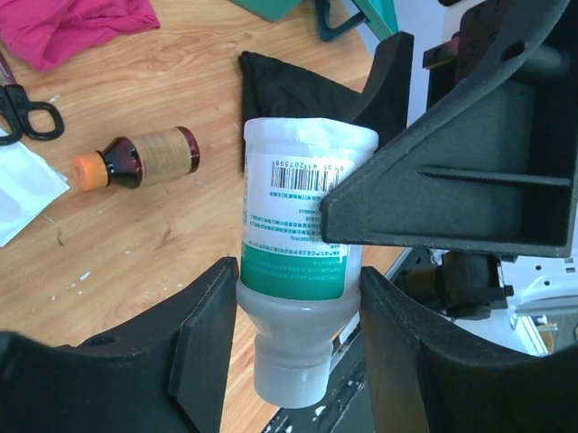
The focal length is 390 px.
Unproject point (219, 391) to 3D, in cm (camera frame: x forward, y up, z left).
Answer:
(10.8, -4.9, 1.9)

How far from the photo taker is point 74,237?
0.312m

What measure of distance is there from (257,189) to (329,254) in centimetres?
2.9

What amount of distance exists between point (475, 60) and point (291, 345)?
134 millimetres

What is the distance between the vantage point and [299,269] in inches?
4.57

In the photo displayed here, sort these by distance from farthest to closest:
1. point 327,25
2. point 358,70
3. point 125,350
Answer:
point 358,70 → point 327,25 → point 125,350

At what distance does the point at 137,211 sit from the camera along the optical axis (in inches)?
13.77

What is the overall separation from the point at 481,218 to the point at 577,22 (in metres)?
0.068

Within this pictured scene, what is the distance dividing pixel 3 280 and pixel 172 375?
0.274m

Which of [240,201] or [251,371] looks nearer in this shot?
[251,371]

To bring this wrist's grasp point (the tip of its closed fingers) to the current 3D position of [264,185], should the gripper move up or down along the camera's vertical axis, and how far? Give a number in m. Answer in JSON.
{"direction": "up", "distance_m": 0.029}

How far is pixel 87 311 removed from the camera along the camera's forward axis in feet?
0.996

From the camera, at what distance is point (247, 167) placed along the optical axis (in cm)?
12.5

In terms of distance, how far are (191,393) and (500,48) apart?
0.133 meters

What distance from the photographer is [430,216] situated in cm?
12.0

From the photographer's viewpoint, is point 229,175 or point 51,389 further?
point 229,175

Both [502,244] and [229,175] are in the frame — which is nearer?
[502,244]

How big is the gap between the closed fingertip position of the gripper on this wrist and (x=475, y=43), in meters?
0.120

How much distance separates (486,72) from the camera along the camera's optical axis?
12.0 cm

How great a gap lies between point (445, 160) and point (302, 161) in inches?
1.81

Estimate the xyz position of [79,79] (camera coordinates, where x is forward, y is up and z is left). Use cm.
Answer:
(34.7, 12.1, 18.5)

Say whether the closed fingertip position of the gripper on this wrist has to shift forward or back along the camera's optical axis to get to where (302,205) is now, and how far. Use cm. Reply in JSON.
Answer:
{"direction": "back", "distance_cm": 3.5}

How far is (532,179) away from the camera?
0.395 feet

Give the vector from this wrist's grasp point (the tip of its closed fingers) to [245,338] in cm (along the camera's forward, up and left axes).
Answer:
(23.5, -10.1, 4.6)

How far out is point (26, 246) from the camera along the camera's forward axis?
29.0cm

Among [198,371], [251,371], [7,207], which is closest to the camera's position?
[198,371]

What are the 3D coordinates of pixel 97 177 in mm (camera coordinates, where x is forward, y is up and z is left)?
(303, 30, 147)
